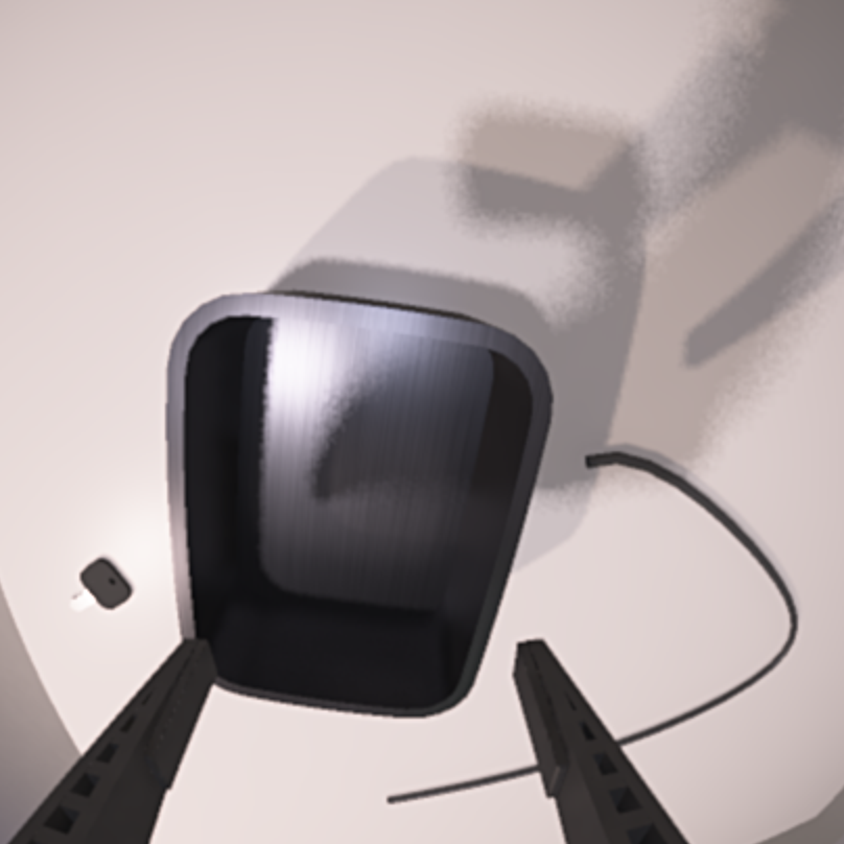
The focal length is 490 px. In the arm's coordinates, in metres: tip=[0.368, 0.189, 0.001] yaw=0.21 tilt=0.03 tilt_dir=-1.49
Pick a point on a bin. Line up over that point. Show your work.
Bin: pixel (347, 494)
Where the gripper would land: (374, 510)
Error right in the picture ≈ -0.010 m
Error up in the picture ≈ 0.007 m
Picture right, in the arm's axes = (cos(yaw), sin(yaw)) = (cos(0.21), sin(0.21)) = (0.978, 0.208)
Picture up, in the arm's axes = (-sin(yaw), cos(yaw)) = (-0.208, 0.978)
Move = error right · picture right + error up · picture up = -0.010 · (0.978, 0.208) + 0.007 · (-0.208, 0.978) = (-0.011, 0.005) m
New position = tip + move = (0.368, 0.189) + (-0.011, 0.005) = (0.357, 0.194) m
Length of the move = √((-0.011)² + 0.005²) = 0.012 m
Lined up to begin with (within 0.02 m)? 0.012 < 0.02, so yes
